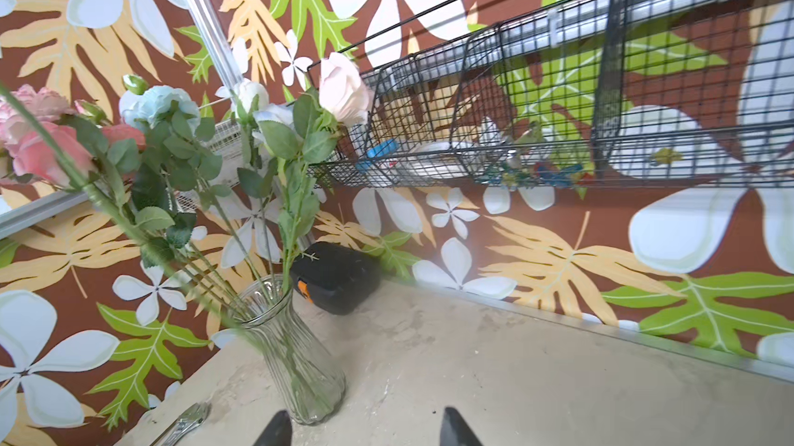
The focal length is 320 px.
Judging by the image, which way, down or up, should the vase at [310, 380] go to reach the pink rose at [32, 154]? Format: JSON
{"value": "up"}
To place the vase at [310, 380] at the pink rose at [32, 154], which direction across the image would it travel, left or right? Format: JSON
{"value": "left"}
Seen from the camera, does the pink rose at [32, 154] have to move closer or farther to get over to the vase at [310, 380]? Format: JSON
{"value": "farther"}
